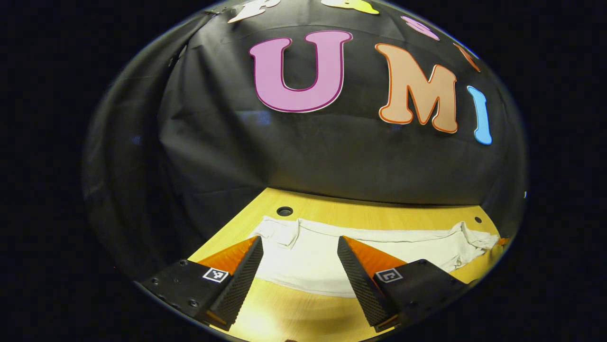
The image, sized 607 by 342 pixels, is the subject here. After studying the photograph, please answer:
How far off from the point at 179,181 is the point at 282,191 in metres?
0.49

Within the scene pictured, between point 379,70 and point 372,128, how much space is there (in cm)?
19.7

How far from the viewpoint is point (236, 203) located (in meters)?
0.60

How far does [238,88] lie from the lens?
390 mm

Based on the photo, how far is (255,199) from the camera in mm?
540

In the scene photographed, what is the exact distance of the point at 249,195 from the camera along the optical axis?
0.60 metres

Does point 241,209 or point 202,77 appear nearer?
point 202,77

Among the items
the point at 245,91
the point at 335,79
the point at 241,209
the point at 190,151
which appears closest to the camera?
the point at 335,79

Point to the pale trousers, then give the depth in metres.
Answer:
(379, 239), 0.340 metres

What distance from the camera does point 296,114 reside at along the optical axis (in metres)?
0.41

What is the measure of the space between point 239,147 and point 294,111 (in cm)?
24.9

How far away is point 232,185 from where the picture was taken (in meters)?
0.57

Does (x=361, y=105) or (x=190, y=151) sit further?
(x=190, y=151)

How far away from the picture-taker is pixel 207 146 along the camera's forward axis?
0.49 m

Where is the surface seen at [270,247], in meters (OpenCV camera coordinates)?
(-0.083, 0.212, 0.337)

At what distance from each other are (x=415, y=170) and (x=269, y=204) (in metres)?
0.52

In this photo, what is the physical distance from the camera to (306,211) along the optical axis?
489 mm

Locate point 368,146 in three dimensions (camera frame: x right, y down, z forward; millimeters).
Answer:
(189, -90, 403)
